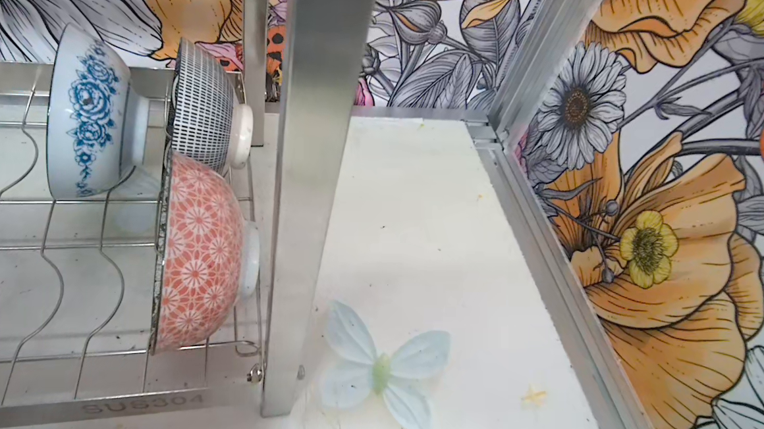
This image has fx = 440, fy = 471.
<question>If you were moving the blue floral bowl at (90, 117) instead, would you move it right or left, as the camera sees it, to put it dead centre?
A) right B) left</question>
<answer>A</answer>
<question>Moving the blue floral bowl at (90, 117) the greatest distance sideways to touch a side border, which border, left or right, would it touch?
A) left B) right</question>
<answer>B</answer>
